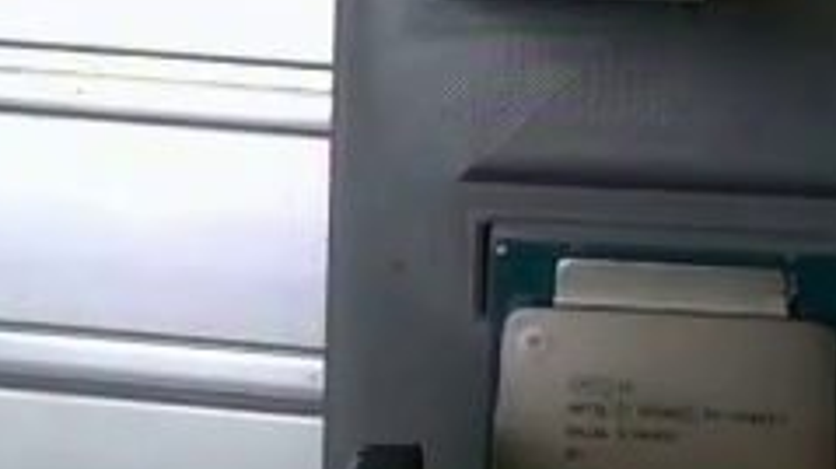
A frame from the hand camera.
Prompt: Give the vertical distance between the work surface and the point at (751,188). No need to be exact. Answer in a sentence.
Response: Relative to the work surface, the height of the point at (751,188) is 0.00 m.

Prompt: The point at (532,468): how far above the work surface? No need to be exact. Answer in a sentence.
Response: Measured up from the work surface, the point at (532,468) is at 0.02 m.

